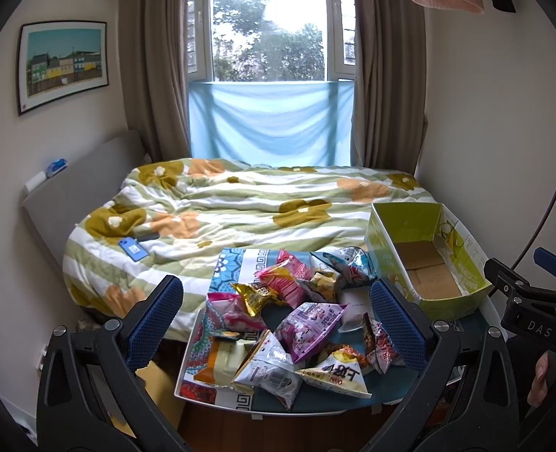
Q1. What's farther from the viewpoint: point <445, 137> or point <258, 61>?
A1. point <258, 61>

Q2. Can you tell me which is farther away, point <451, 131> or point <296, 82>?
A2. point <296, 82>

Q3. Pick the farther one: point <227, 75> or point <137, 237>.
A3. point <227, 75>

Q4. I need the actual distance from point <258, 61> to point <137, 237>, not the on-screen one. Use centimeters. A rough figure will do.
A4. 139

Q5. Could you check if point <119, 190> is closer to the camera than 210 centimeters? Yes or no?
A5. Yes.

